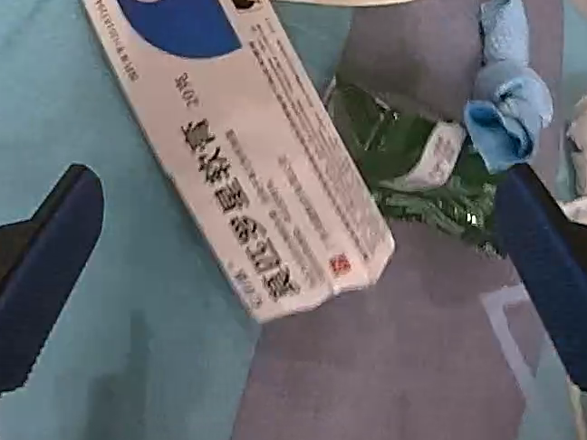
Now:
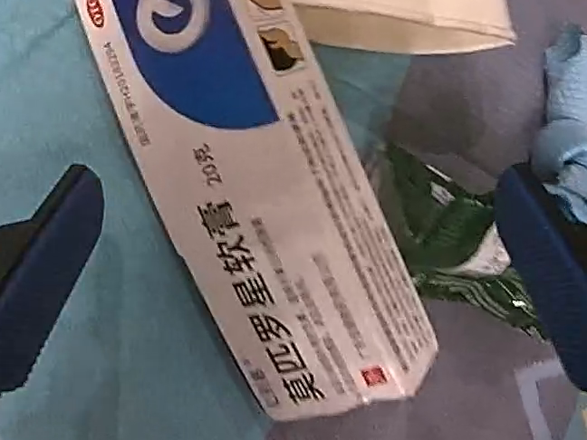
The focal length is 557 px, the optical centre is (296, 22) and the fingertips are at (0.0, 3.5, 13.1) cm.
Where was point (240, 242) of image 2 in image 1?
[217, 153]
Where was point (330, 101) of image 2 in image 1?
[283, 36]
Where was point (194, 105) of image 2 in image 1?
[173, 42]
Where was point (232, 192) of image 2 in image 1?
[208, 111]
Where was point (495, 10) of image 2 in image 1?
out of view
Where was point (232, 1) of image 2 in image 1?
out of view
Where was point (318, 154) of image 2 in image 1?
[276, 75]
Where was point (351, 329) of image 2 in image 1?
[315, 222]
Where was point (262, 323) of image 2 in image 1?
[241, 225]
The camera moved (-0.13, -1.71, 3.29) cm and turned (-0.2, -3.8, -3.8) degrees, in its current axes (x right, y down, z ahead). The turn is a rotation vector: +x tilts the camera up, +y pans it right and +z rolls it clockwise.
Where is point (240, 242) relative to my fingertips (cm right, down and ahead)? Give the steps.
In image 1: (217, 153)
Lens distortion: too large to triangulate
Depth by eye ≈ 13.0 cm
Right of the camera ≈ -1.4 cm
Down from the camera ≈ 5.4 cm
Offset = (right, down, depth) - fingertips = (-1.4, 5.4, 13.0) - (0.0, 3.5, 13.1) = (-1.4, 1.9, -0.1) cm
Would the fingertips close on that exact spot? no
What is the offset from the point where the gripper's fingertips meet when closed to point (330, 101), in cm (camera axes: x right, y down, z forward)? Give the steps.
In image 1: (283, 36)
Lens distortion: small
With the camera's turn undone = (283, 36) rotated by (0.2, 3.8, 3.8) degrees = (319, 34)
Parallax in y = 34 - 101 = -67 px
Pixels from centre = 34 - 22 = 12 px
Depth = (focal length * move down - pixels from centre * move ahead) / parallax = (557 * (-1.71) - 12 * 3.29) / (-67) = (-952.47 - 39.48) / (-67) = -991.95 / (-67) = 14.8 cm
Right of the camera = (x - centre x) * depth / focal length = (330 - 296) * 14.8 / 557 = 0.9 cm
Down from the camera = (y - centre y) * depth / focal length = (101 - 22) * 14.8 / 557 = 2.1 cm
Offset = (right, down, depth) - fingertips = (0.9, 2.1, 14.8) - (0.0, 3.5, 13.1) = (0.9, -1.4, 1.7) cm
Would the fingertips close on that exact spot? no
